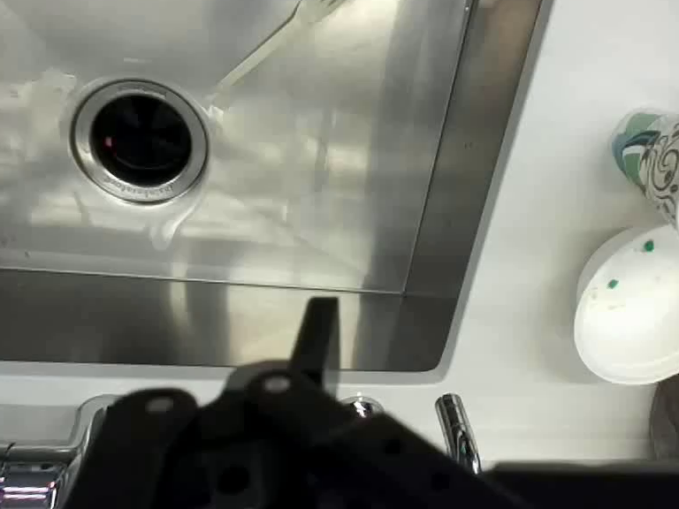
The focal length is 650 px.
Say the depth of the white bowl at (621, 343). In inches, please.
approx. 23.0 in
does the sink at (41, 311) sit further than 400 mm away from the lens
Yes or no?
yes
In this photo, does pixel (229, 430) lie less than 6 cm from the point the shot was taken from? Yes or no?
no
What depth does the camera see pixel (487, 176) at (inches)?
approx. 20.7 in
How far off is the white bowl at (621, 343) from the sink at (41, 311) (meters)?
approx. 0.529 m
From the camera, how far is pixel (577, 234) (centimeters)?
approx. 54.6 cm
